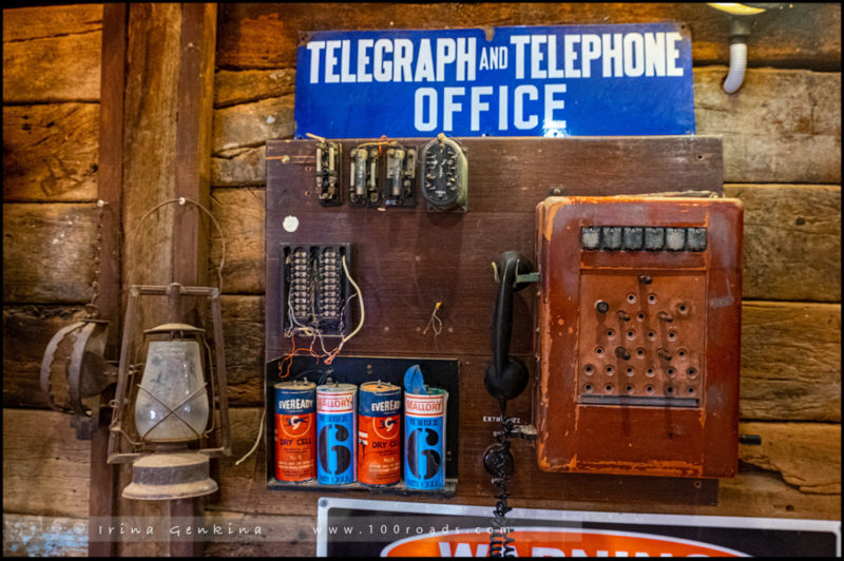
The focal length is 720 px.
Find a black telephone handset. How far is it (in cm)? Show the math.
Position in the image: (502, 363)
Edge pixels: (502, 418), (511, 251)
Span in pixels = √((511 − 502)² + (418 − 251)²) = 167 px
Real span ≈ 25.1 cm
Distance from the camera = focal length × real span / span in pixels = 720 × 25.1 / 167 = 108.2 cm
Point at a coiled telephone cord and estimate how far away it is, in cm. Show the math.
Position in the image: (502, 496)
Edge pixels: (500, 556), (503, 412)
Span in pixels = √((503 − 500)² + (556 − 412)²) = 144 px
Real span ≈ 22.5 cm
Distance from the camera = focal length × real span / span in pixels = 720 × 22.5 / 144 = 112.5 cm
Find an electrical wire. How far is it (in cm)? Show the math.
Position in the image: (362, 315)
Edge pixels: (330, 363), (345, 256)
Span in pixels = √((345 − 330)² + (363 − 256)²) = 108 px
Real span ≈ 17.5 cm
Distance from the camera = focal length × real span / span in pixels = 720 × 17.5 / 108 = 116.7 cm
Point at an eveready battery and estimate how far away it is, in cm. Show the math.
Position in the image: (379, 433)
Edge pixels: (379, 485), (380, 382)
Span in pixels = √((380 − 379)² + (485 − 382)²) = 103 px
Real span ≈ 15.9 cm
Distance from the camera = focal length × real span / span in pixels = 720 × 15.9 / 103 = 111.1 cm
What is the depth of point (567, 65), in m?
1.217
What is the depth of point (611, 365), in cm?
100.0
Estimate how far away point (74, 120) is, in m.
1.286
